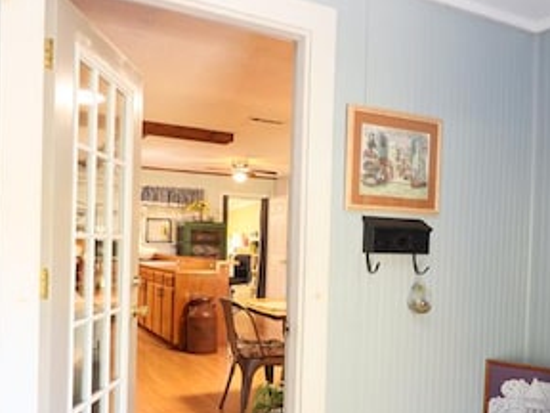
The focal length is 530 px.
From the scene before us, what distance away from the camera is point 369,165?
215 cm

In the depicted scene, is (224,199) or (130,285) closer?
(130,285)

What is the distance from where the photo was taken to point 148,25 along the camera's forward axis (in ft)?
9.15

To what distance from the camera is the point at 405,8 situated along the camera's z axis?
227 cm

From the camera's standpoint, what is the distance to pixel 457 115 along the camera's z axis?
2363 millimetres

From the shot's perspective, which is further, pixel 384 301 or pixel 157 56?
pixel 157 56

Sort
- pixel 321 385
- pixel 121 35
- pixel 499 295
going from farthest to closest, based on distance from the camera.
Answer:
pixel 121 35
pixel 499 295
pixel 321 385

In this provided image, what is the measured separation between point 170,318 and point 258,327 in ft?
9.34

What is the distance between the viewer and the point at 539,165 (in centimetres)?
253

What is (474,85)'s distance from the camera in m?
2.42

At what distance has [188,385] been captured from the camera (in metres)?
4.76

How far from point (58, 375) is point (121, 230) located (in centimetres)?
77

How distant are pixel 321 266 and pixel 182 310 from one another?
14.8 ft

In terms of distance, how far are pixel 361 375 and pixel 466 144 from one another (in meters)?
1.13

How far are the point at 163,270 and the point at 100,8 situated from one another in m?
4.62

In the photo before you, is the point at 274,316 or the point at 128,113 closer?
the point at 128,113

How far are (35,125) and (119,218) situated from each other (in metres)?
0.90

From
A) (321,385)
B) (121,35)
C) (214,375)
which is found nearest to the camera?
(321,385)

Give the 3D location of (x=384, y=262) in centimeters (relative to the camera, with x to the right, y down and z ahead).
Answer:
(46, 24, 217)

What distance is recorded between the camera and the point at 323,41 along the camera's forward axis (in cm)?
208

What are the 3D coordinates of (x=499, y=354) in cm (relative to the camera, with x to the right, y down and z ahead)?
(108, 71, 242)

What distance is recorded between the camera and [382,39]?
2.22m

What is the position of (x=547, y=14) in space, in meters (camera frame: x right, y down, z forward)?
(1.28, -0.89, 2.48)
